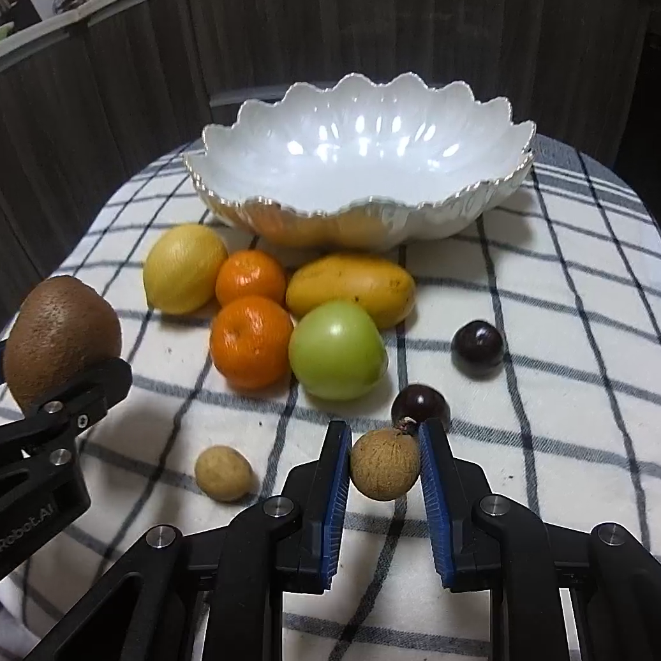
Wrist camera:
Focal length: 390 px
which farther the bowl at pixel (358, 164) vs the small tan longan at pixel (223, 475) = The bowl.
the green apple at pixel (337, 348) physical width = 4.4cm.
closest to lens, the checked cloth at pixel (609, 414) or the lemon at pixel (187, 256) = The checked cloth.
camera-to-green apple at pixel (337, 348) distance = 17.5cm.
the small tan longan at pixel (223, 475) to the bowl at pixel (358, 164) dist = 31.0cm.
